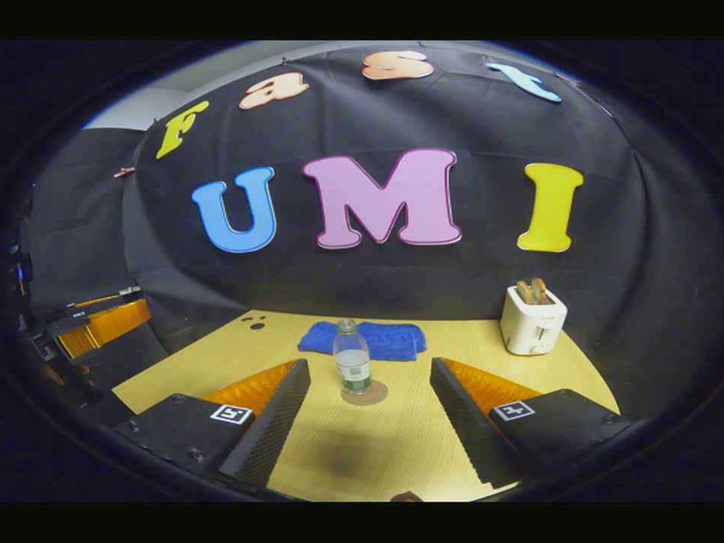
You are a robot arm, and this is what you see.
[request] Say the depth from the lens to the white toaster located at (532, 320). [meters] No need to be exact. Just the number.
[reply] 0.43
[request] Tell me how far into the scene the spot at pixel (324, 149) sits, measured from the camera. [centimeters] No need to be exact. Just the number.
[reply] 56
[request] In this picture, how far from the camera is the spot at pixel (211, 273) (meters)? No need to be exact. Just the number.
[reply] 0.77
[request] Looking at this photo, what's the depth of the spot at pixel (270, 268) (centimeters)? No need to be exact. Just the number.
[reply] 72
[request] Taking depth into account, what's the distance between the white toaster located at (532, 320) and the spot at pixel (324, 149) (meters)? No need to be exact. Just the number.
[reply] 0.67
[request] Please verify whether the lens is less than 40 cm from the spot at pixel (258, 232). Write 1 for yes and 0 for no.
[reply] 0
